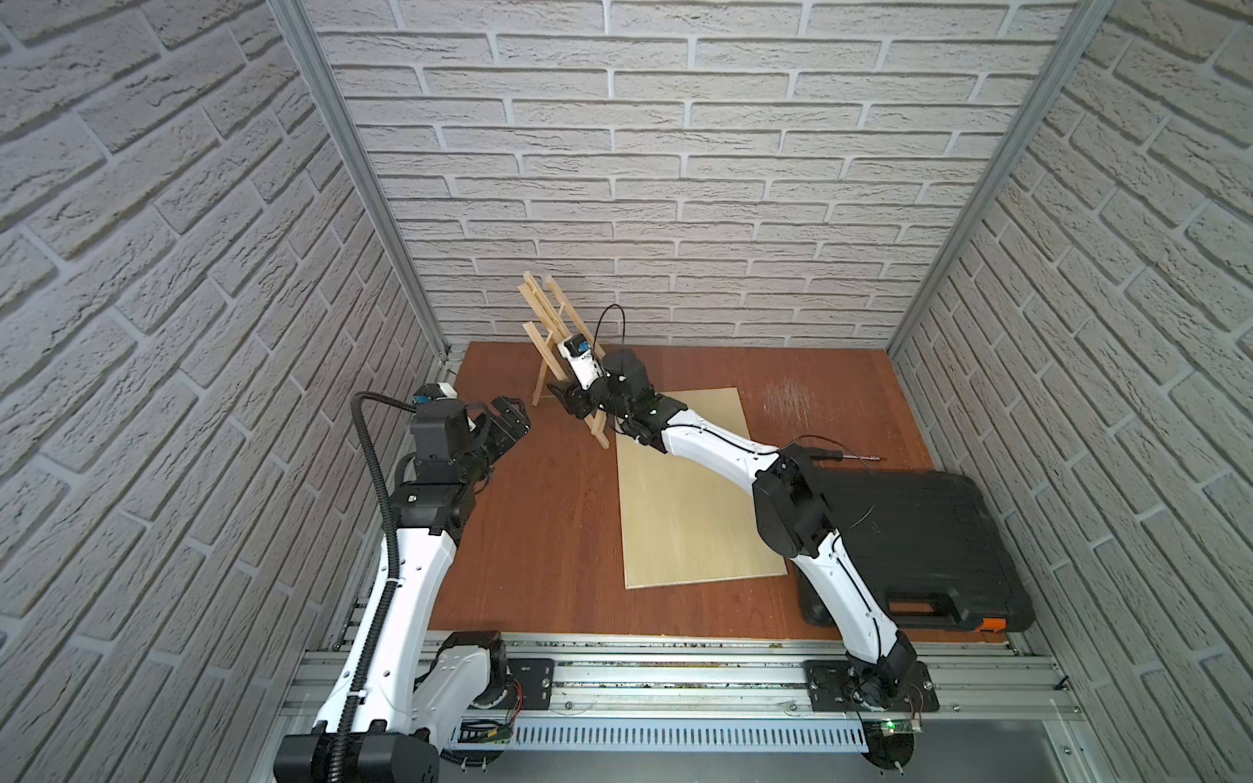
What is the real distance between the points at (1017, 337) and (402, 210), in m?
1.21
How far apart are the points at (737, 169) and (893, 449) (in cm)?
68.1
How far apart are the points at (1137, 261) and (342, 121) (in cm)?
124.2
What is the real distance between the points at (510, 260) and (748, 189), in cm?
53.6
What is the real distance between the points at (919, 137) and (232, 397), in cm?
117.1
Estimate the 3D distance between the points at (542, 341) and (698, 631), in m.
0.58
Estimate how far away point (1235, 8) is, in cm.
53.4
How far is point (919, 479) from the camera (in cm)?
90.3
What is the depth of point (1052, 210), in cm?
78.5
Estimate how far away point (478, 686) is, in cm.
61.9
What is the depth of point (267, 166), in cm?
67.9
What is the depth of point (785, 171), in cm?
91.8
